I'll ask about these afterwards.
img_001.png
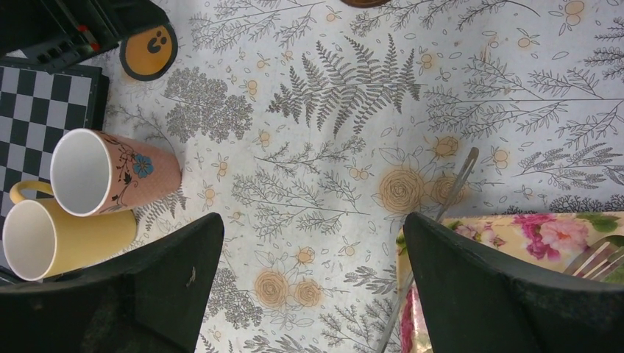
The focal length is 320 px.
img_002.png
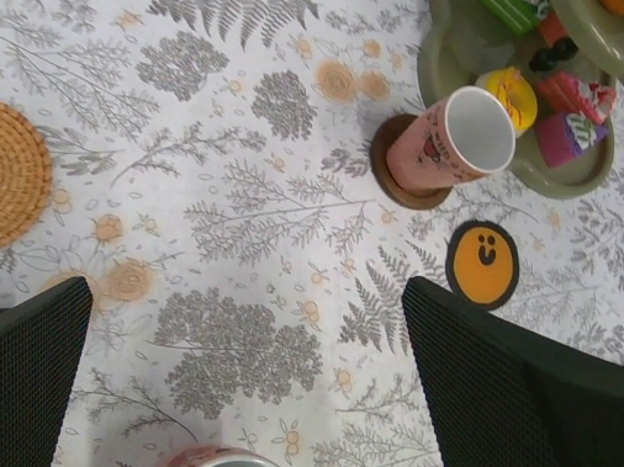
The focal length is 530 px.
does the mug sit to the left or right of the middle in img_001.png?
left
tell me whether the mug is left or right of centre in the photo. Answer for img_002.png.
right
